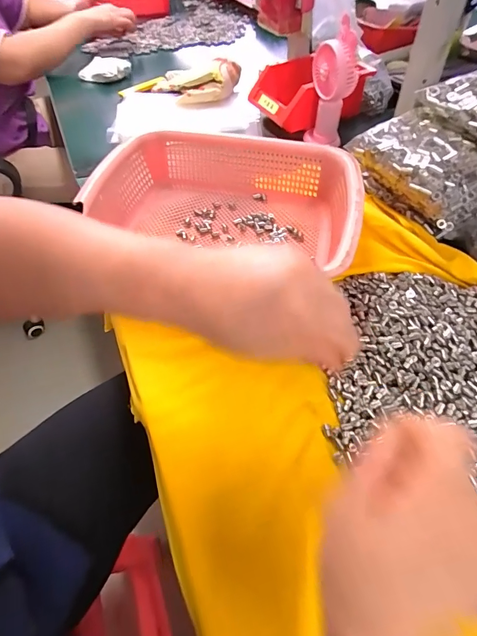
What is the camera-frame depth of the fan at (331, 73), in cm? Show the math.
Opposite edges: (343, 15), (328, 145)
Actual size across the view ≈ 20.0 cm
Size in the image = √((343 − 328)² + (145 − 15)²) = 131 px
Focal length ≈ 380 px
Distance = focal length × actual size ÷ size in the image = 380 × 20.0 ÷ 131 = 58.0 cm
